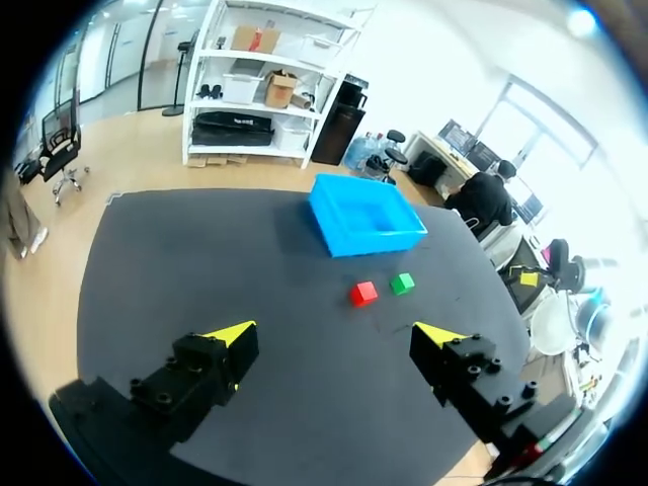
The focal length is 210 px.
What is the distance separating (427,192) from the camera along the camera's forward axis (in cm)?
277.9

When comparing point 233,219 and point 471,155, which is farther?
point 471,155

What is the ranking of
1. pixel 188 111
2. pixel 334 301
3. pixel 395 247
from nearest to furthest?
1. pixel 334 301
2. pixel 395 247
3. pixel 188 111

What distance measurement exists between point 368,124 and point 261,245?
7.410 ft

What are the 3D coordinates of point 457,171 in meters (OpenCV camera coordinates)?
(1.737, -1.071, 2.502)

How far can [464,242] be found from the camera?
0.68 metres

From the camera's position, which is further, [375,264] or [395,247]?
[395,247]

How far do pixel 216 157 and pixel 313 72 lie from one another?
1.18 m

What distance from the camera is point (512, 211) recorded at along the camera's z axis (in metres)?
1.89

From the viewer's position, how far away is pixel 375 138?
2.15m

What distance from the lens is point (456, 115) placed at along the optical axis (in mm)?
2231

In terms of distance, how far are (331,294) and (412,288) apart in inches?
7.42

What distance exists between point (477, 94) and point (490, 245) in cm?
221.9

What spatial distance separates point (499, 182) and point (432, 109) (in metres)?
1.32

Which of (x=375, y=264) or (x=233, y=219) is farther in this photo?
(x=375, y=264)

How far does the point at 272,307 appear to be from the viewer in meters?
0.28

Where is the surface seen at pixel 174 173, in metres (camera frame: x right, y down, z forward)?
(-1.245, -0.580, 1.253)

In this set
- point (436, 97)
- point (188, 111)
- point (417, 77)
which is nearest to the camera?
point (188, 111)

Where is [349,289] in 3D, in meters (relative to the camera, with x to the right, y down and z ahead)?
(0.027, 0.070, 0.356)

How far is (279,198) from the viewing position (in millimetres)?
434

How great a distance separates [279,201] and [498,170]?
7.161ft

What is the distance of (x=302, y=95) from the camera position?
1.51 m

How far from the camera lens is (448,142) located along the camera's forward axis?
2423mm
